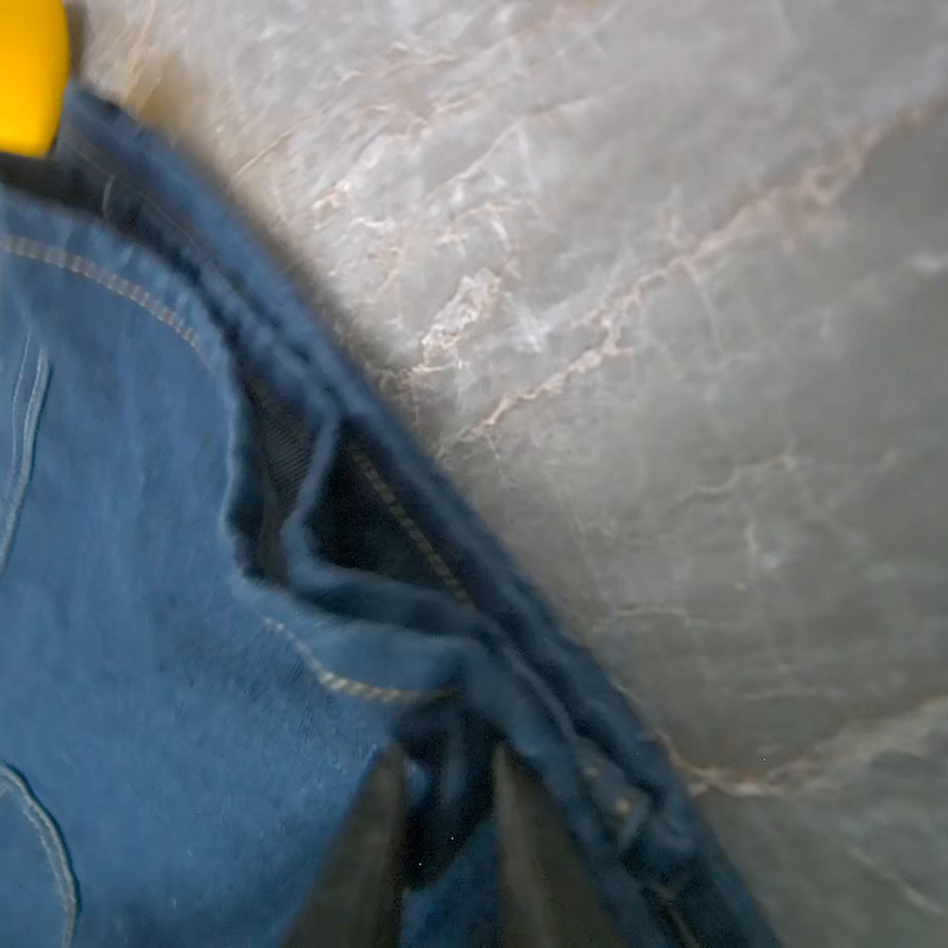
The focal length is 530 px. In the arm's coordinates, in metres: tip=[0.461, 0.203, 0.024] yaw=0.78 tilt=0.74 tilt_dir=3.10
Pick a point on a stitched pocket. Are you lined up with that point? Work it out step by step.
Stitched pocket: at (0, 897)
Spot straight below the gripper: (455, 775)
Error right in the picture ≈ -0.205 m
Error up in the picture ≈ -0.094 m
Picture right, in the arm's axes = (cos(yaw), sin(yaw)) = (cos(0.78), sin(0.78)) = (0.711, 0.703)
Picture up, in the arm's axes = (-sin(yaw), cos(yaw)) = (-0.703, 0.711)
Move = error right × picture right + error up × picture up = -0.205 × (0.711, 0.703) + (-0.094) × (-0.703, 0.711) = (-0.080, -0.211) m
Goal = tip + move = (0.461, 0.203) + (-0.080, -0.211) = (0.381, -0.008) m
Distance to move = √((-0.080)² + (-0.211)²) = 0.226 m
Lined up (within 0.02 m)? 0.226 ≥ 0.02, so no
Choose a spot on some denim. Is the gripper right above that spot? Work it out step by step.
Denim: at (168, 581)
Spot straight below the gripper: (455, 775)
Error right in the picture ≈ -0.091 m
Error up in the picture ≈ 0.026 m
Picture right, in the arm's axes = (cos(yaw), sin(yaw)) = (cos(0.78), sin(0.78)) = (0.711, 0.703)
Picture up, in the arm's axes = (-sin(yaw), cos(yaw)) = (-0.703, 0.711)
Move = error right × picture right + error up × picture up = -0.091 × (0.711, 0.703) + 0.026 × (-0.703, 0.711) = (-0.083, -0.045) m
Goal = tip + move = (0.461, 0.203) + (-0.083, -0.045) = (0.378, 0.158) m
Distance to move = √((-0.083)² + (-0.045)²) = 0.094 m
Lined up (within 0.02 m)? 0.094 ≥ 0.02, so no
